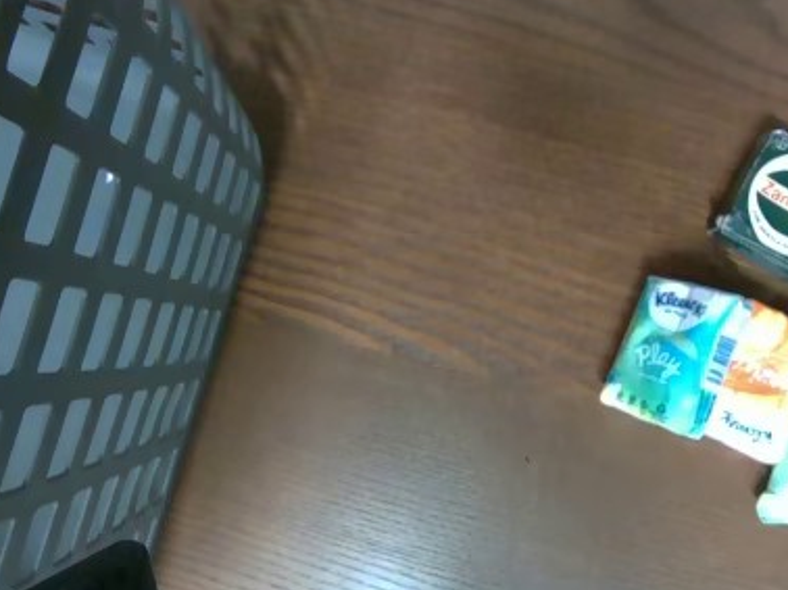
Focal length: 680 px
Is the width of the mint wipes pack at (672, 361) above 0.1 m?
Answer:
no
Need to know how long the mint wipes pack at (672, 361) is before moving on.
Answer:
0.07 m
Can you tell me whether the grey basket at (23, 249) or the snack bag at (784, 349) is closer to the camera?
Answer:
the grey basket
